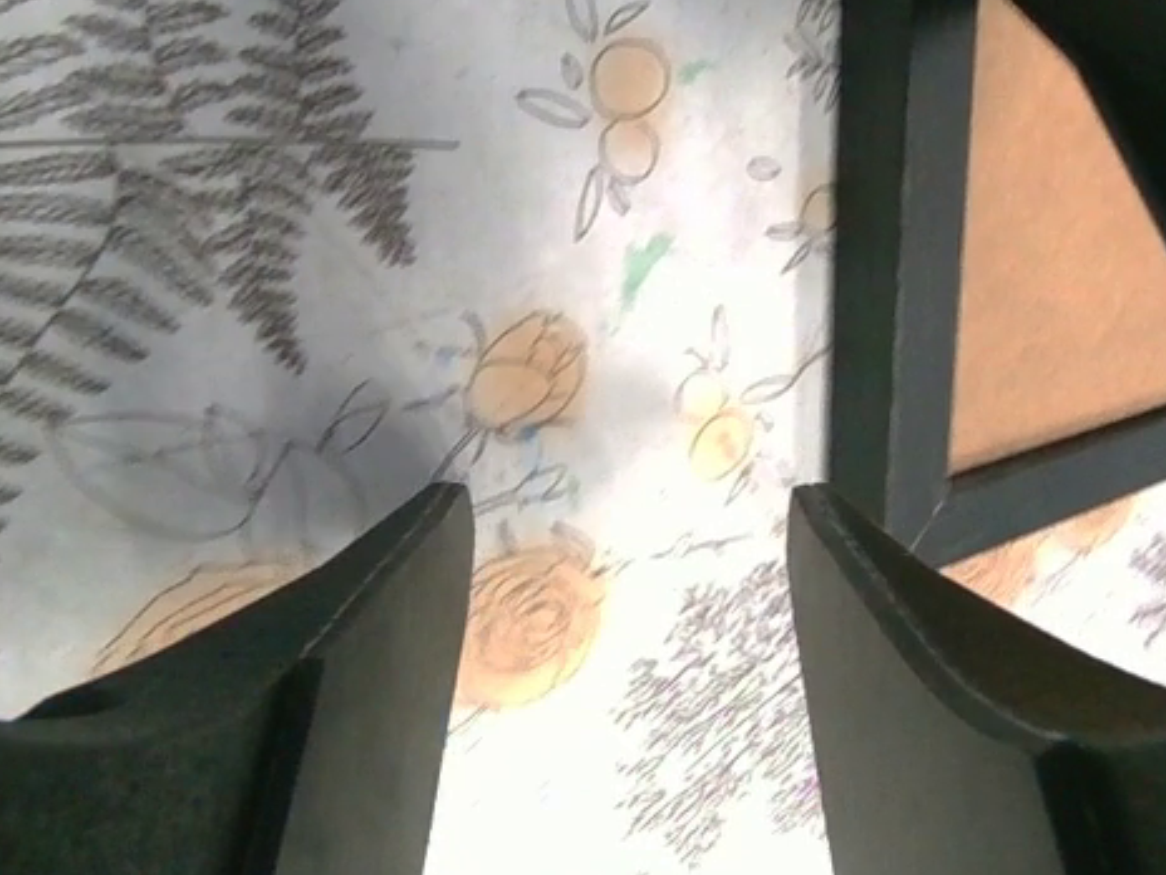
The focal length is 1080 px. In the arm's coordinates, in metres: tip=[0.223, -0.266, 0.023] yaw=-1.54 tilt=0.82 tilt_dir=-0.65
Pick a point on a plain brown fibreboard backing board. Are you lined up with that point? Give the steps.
Plain brown fibreboard backing board: pixel (1089, 353)
Where the gripper would land if it went straight down: (570, 460)
Offset right in the image ≈ 0.112 m
Offset up in the image ≈ 0.003 m
Image right, in the arm's axes = (cos(yaw), sin(yaw)) = (cos(-1.54), sin(-1.54)) = (0.031, -1.000)
Image up, in the arm's axes = (-sin(yaw), cos(yaw)) = (1.000, 0.031)
Move = offset right · image right + offset up · image up = 0.112 · (0.031, -1.000) + 0.003 · (1.000, 0.031) = (0.006, -0.112) m
Goal = tip + move = (0.223, -0.266) + (0.006, -0.112) = (0.229, -0.378) m
Distance to move = √(0.006² + (-0.112)²) = 0.112 m
Lined up (within 0.02 m)? 0.112 ≥ 0.02, so no
